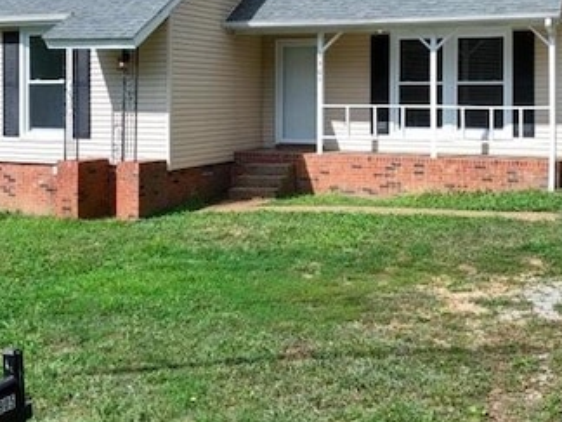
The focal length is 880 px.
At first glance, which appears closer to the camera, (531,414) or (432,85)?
(531,414)

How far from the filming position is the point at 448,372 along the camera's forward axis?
5.61m

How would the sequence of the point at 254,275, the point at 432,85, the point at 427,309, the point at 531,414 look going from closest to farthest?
the point at 531,414 → the point at 427,309 → the point at 254,275 → the point at 432,85

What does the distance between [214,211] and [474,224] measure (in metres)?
3.95

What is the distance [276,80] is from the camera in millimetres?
15945

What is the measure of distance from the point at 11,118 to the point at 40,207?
1.74m

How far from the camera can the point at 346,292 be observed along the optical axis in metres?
7.63

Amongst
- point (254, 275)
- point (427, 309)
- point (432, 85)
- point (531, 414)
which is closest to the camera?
point (531, 414)

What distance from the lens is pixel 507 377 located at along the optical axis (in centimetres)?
551

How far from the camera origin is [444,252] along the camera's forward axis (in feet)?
29.9

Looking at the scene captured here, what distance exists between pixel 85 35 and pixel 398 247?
19.3ft

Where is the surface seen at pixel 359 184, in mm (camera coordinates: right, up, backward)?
(1253, 423, -14107)

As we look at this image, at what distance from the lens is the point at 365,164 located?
1406 cm

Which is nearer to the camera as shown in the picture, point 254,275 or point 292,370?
point 292,370

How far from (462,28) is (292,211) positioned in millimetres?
4243

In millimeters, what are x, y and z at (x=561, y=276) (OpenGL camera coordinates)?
(2469, -572, -7974)

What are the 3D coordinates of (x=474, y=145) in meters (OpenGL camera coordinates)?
(3.15, 1.09, -14.48)

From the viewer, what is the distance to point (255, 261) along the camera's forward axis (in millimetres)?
8969

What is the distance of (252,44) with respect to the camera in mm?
15547

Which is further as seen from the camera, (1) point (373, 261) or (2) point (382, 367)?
(1) point (373, 261)

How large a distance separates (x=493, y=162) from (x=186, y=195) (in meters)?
4.71

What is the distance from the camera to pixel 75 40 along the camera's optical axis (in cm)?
1249

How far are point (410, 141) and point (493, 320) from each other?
853 cm
